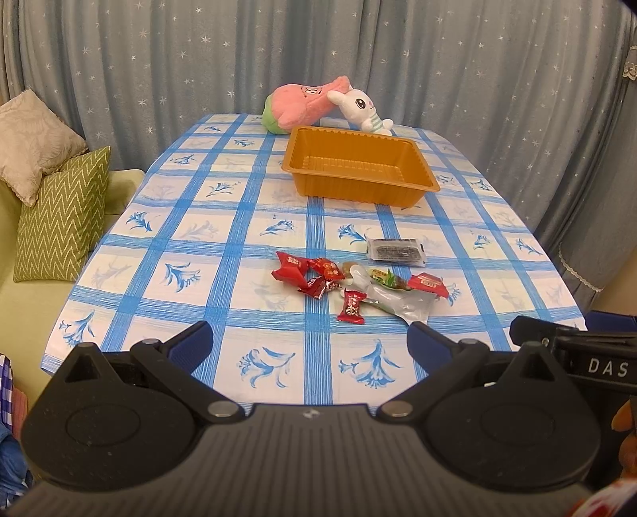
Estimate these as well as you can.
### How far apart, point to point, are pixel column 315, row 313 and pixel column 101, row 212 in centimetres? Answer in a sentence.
The distance is about 91.7 cm.

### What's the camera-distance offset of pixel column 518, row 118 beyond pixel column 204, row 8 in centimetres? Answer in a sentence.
It's 27.0 cm deeper.

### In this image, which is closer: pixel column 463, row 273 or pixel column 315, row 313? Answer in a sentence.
It's pixel column 315, row 313.

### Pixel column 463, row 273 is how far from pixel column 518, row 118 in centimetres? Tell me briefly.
101.2 cm or so.

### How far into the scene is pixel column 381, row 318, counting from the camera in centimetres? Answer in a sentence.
That's 33.8 cm.

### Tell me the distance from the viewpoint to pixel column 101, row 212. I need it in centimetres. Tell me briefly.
Somewhere near 84.3 cm.

